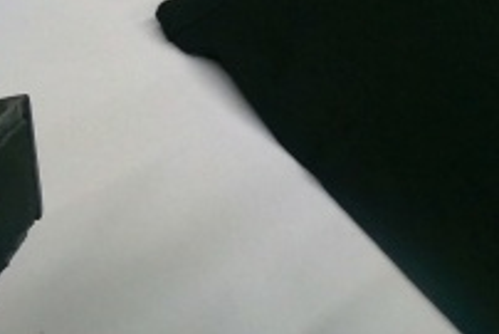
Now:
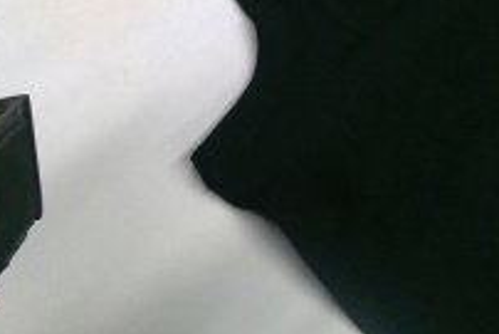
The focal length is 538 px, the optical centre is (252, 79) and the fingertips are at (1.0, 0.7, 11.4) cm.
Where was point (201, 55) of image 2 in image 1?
out of view
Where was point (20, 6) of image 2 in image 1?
out of view
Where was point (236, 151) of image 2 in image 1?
[195, 15]
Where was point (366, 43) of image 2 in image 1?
out of view
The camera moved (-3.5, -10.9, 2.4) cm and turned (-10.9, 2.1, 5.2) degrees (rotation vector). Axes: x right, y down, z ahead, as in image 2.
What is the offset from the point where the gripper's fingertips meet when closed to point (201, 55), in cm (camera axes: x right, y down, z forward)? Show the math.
Same point in image 1: out of view, so can't triangulate
Depth by eye ≈ 26.4 cm
Right of the camera = (x - centre x) · depth / focal length = (201 - 252) · 26.4 / 538 = -2.5 cm
Down from the camera = (y - centre y) · depth / focal length = (55 - 79) · 26.4 / 538 = -1.2 cm
Offset = (right, down, depth) - fingertips = (-2.5, -1.2, 26.4) - (1.0, 0.7, 11.4) = (-3.5, -1.9, 15.0) cm
Between the fingers? no
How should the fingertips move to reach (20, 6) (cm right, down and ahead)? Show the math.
Same point in image 1: out of view, so can't triangulate
Depth by eye ≈ 27.5 cm
Right of the camera = (x - centre x) · depth / focal length = (20 - 252) · 27.5 / 538 = -11.9 cm
Down from the camera = (y - centre y) · depth / focal length = (6 - 79) · 27.5 / 538 = -3.7 cm
Offset = (right, down, depth) - fingertips = (-11.9, -3.7, 27.5) - (1.0, 0.7, 11.4) = (-12.9, -4.4, 16.1) cm
Between the fingers? no
